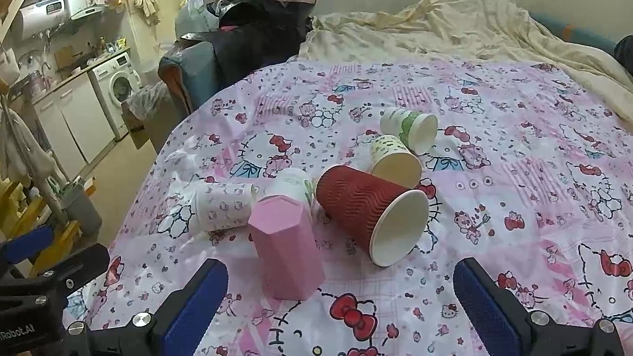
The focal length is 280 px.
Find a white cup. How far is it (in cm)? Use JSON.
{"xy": [417, 128], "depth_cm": 41.8}
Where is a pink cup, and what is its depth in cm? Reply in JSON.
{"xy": [282, 235], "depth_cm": 22.3}
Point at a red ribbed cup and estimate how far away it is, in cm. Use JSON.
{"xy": [354, 198], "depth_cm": 28.5}
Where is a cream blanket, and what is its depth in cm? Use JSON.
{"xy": [469, 25], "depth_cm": 115.1}
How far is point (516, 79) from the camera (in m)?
0.669
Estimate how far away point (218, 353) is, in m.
0.202
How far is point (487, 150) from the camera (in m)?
0.417
